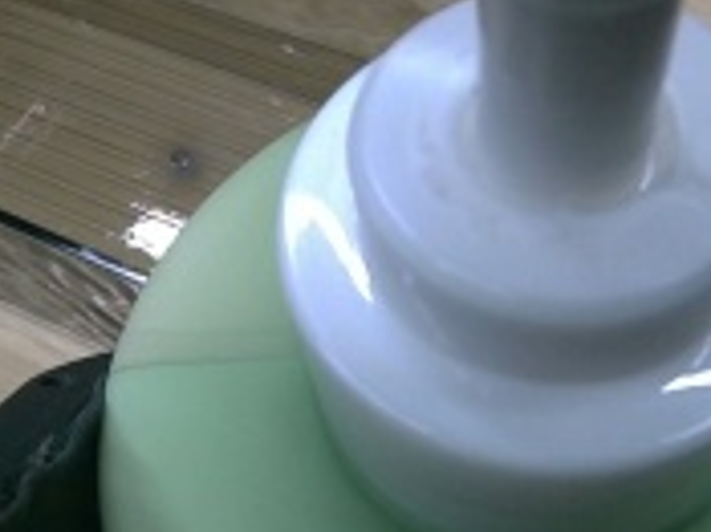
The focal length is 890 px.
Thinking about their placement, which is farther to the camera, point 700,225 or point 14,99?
point 14,99

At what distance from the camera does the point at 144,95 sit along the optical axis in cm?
35.7

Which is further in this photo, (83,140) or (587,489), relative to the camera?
(83,140)

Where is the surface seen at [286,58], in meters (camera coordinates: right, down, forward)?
(-0.026, -0.081, 0.358)

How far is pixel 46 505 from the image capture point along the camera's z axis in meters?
0.073

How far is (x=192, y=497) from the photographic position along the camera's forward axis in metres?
0.075

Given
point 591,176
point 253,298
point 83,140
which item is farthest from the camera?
point 83,140

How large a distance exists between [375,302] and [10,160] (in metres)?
0.321

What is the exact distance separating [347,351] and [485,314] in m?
0.011

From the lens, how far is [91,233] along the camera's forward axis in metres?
0.323

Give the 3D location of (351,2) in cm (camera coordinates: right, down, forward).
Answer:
(0.0, -9.6, 33.5)

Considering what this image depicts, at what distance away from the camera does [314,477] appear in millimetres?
73

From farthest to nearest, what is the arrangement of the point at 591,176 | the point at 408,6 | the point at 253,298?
1. the point at 408,6
2. the point at 253,298
3. the point at 591,176

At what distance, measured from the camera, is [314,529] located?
0.233 feet

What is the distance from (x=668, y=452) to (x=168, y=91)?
327mm

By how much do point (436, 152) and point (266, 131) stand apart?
29.1 cm

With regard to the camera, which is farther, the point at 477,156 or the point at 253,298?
the point at 253,298

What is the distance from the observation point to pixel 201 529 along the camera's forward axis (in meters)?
0.073

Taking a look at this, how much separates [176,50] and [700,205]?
0.340 metres

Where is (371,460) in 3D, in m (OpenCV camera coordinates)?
(0.001, 0.014, 0.064)

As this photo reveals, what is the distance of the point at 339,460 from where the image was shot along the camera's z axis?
0.073 meters

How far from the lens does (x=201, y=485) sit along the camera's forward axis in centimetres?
7.5

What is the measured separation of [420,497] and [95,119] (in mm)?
317
